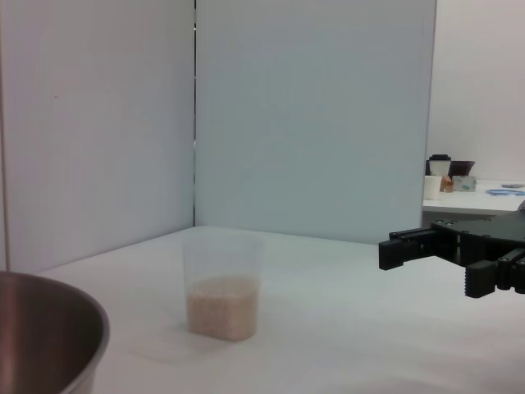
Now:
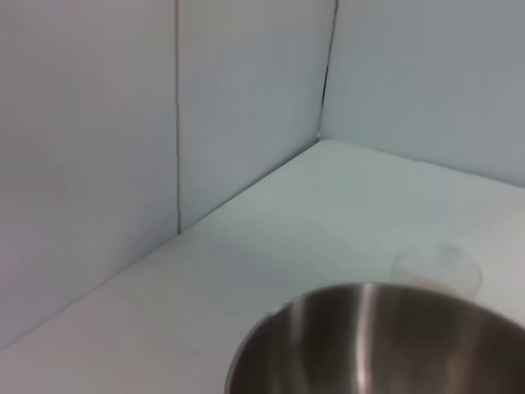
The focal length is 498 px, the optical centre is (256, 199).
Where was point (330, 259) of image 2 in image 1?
[159, 291]
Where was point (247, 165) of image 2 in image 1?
[100, 231]
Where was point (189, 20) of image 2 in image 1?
[18, 70]
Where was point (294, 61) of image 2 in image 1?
[152, 144]
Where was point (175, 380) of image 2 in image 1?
out of view
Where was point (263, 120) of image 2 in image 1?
[118, 190]
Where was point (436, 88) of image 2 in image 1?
[287, 169]
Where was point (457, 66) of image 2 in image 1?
[300, 148]
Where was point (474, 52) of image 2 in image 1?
[311, 134]
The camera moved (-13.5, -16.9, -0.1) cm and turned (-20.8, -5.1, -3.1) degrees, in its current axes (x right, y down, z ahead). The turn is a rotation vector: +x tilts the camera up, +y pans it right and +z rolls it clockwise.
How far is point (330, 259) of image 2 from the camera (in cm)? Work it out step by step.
In image 1: (159, 291)
Lens distortion: small
Without the rotation = (159, 291) rotated by (20.8, 5.1, 3.1) degrees = (205, 104)
Disparity in y = 104 - 259 = -155 px
Pixels from centre = 104 - 199 = -95 px
Depth = (focal length * move down - pixels from centre * move ahead) / disparity = (498 * (-16.9) - (-95) * (-0.1)) / (-155) = (-8416.2 - 9.5) / (-155) = -8425.7 / (-155) = 54.4 cm
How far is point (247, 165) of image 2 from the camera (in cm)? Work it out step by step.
In image 1: (100, 231)
Lens distortion: small
Without the rotation = (100, 231) rotated by (20.8, 5.1, 3.1) degrees = (145, 39)
Disparity in y = 39 - 165 = -126 px
Pixels from centre = 39 - 199 = -160 px
Depth = (focal length * move down - pixels from centre * move ahead) / disparity = (498 * (-16.9) - (-160) * (-0.1)) / (-126) = (-8416.2 - 16) / (-126) = -8432.2 / (-126) = 66.9 cm
